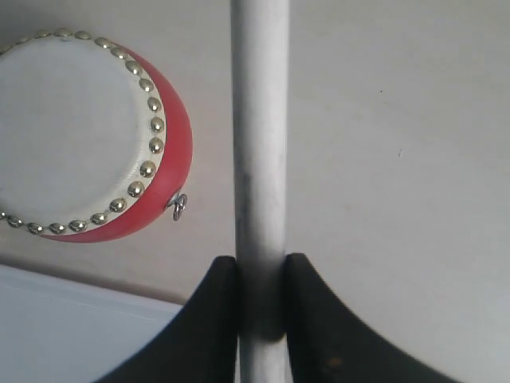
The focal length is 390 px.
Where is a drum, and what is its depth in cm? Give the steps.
Position in the image: (96, 149)
Edge pixels: (96, 37), (96, 241)
Apparent size = 241 - 37 = 204 px
True size ≈ 12.5 cm
Depth = focal length · true size / apparent size = 390 · 12.5 / 204 = 23.9 cm
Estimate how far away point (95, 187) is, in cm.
22.2
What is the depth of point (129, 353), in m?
0.317
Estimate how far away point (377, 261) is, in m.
0.321
